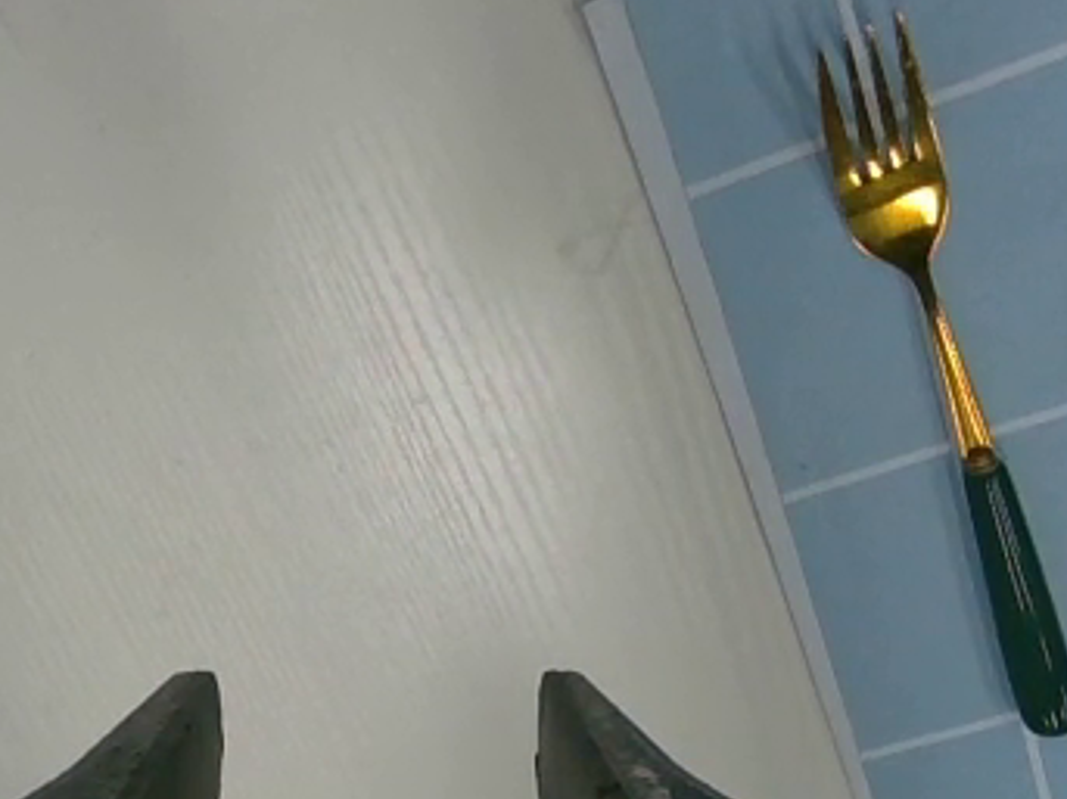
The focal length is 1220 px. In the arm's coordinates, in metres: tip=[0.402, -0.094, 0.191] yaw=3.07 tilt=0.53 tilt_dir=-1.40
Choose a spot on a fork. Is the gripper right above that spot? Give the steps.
Fork: pixel (888, 163)
Going straight down, the gripper lands at: (475, 364)
Offset right in the picture: about 0.094 m
Offset up in the picture: about 0.051 m
Picture right, in the arm's axes = (cos(yaw), sin(yaw)) = (cos(3.07), sin(3.07)) = (-0.997, 0.072)
Picture up, in the arm's axes = (-sin(yaw), cos(yaw)) = (-0.072, -0.997)
Move = offset right * picture right + offset up * picture up = 0.094 * (-0.997, 0.072) + 0.051 * (-0.072, -0.997) = (-0.097, -0.044) m
Target = tip + move = (0.402, -0.094) + (-0.097, -0.044) = (0.305, -0.138) m
Distance to move = sqrt((-0.097)^2 + (-0.044)^2) = 0.107 m
Lined up (within 0.02 m)? 0.107 >= 0.02, so no
